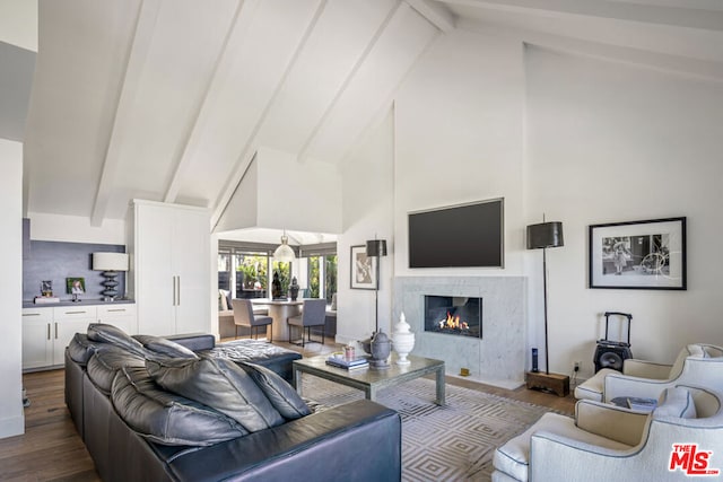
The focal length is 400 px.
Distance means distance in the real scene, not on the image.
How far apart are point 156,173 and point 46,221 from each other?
1.76m

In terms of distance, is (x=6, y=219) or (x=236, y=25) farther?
(x=236, y=25)

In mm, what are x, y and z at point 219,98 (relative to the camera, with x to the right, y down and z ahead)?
(-1822, -1830, 5141)

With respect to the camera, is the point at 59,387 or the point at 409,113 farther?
the point at 409,113

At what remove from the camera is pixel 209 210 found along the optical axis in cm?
667

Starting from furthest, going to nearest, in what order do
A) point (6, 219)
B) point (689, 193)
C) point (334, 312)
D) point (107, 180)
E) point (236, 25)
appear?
point (334, 312), point (107, 180), point (236, 25), point (689, 193), point (6, 219)

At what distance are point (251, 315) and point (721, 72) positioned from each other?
6.60 m

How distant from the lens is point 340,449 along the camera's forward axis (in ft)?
5.46

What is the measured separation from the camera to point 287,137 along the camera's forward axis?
6.20 metres

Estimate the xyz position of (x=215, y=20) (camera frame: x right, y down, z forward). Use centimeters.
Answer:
(-160, -241, 438)

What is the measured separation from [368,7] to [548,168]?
288 centimetres

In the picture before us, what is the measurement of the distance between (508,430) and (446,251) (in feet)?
8.42

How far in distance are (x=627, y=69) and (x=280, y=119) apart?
4274mm

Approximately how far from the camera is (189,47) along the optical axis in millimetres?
4520

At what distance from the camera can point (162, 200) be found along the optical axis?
6.29 m

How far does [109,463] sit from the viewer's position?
2.07 meters

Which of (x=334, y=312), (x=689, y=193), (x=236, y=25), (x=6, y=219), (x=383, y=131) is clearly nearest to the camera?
(x=6, y=219)

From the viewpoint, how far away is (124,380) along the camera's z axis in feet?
6.56

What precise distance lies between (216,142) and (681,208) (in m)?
5.54

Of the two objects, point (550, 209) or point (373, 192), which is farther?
point (373, 192)

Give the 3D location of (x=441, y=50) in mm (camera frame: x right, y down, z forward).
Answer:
(1108, -2655, 5562)

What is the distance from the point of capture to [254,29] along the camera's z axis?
4.67m

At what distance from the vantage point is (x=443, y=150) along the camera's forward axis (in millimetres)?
5504
